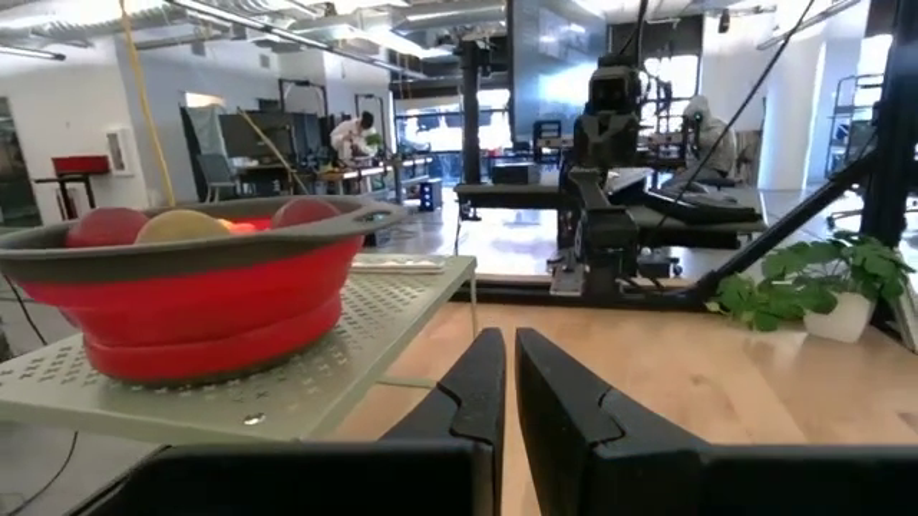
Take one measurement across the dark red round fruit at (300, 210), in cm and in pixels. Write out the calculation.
True size ≈ 3.3 cm
Edge pixels: (274, 215), (333, 205)
Apparent size = √((333 - 274)² + (215 - 205)²) = 60 px
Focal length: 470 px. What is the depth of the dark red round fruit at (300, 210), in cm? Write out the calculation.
Depth = focal length × true size / apparent size = 470 × 3.3 / 60 = 25.9 cm
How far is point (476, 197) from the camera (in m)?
1.34
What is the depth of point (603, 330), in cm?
66.5
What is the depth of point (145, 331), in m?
0.21
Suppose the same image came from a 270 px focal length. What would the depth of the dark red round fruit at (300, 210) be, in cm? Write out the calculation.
Depth = focal length × true size / apparent size = 270 × 3.3 / 60 = 14.8 cm
